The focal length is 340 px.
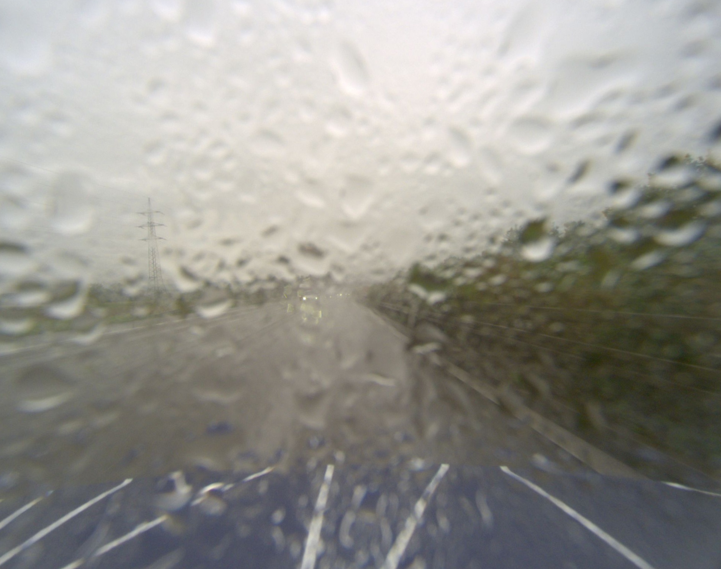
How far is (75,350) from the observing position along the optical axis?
10.0 metres

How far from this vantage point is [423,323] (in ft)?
39.6

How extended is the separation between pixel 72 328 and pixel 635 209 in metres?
51.3

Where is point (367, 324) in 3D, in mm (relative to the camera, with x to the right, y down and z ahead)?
(202, 1658, 13766)

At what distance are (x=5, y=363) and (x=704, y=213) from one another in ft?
158

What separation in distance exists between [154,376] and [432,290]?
7.72 m

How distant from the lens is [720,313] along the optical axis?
11.9ft

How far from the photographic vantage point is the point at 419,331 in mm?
11946

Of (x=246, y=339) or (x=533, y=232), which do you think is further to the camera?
(x=533, y=232)

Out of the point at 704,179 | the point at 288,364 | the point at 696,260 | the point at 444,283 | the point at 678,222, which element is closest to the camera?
the point at 696,260

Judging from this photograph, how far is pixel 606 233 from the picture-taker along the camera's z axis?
37494 mm

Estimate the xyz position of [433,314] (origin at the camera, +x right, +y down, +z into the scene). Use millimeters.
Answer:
(2116, 926, 10418)

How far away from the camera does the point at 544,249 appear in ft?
163

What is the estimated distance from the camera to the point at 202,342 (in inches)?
451

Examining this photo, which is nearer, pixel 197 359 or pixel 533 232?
pixel 197 359

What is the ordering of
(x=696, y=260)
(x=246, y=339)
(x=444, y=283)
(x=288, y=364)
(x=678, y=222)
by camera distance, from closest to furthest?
(x=696, y=260), (x=288, y=364), (x=444, y=283), (x=246, y=339), (x=678, y=222)

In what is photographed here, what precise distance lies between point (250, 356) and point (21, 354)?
25.7 feet

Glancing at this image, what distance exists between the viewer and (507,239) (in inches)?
2539

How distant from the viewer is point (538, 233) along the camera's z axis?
54.4 m

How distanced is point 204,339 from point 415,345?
7.43 metres

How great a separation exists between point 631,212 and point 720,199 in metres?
6.74

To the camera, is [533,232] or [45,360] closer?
[45,360]

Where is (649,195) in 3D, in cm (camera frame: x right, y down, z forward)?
(2815, -863, 3634)
